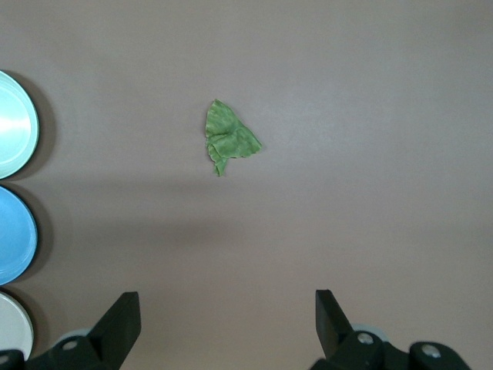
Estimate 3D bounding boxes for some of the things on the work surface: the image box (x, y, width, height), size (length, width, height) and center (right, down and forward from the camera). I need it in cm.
green leaf piece: [206, 99, 56, 78]; [11.0, 9.2, 2.4]; [-4.1, -8.6, 53.0] cm

